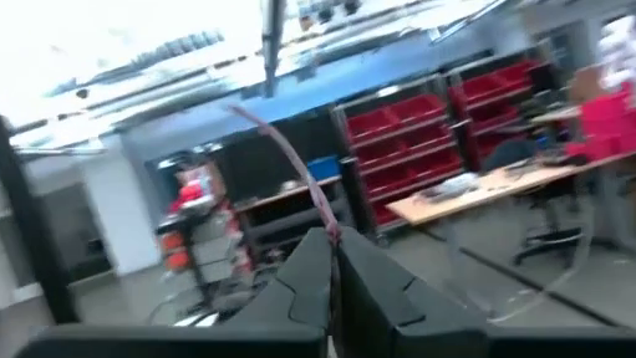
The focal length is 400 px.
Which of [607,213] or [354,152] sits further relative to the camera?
[354,152]

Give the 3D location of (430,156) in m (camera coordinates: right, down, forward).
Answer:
(1.232, -0.257, 4.551)

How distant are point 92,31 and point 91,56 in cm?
47.3

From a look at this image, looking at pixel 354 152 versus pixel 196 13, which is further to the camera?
pixel 354 152

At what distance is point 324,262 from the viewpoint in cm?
8.1

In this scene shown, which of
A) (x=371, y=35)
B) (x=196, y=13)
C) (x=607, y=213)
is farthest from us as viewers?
(x=371, y=35)

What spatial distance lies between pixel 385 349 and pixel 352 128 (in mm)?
4583

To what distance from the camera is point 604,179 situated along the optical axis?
118.95 inches

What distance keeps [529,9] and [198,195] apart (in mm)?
4574

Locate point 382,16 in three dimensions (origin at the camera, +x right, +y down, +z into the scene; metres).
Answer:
(0.752, -1.907, 4.746)

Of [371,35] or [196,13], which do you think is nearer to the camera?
[196,13]

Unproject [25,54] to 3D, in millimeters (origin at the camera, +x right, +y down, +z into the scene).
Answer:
(-2631, -1126, 3388)

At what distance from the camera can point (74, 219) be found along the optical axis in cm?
524.1

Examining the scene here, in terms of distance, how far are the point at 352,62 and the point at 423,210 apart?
9.356ft

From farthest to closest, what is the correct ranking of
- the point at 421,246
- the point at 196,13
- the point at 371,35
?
the point at 371,35
the point at 421,246
the point at 196,13

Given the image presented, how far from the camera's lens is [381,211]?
4570 millimetres

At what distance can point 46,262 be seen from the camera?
61.1cm

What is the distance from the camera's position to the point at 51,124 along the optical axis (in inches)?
181.61

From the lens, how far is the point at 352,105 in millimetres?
4624

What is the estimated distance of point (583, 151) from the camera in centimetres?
266.9

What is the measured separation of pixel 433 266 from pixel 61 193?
190.74 inches

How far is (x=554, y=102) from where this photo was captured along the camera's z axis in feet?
14.336

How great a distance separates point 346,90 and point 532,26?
2.371 metres
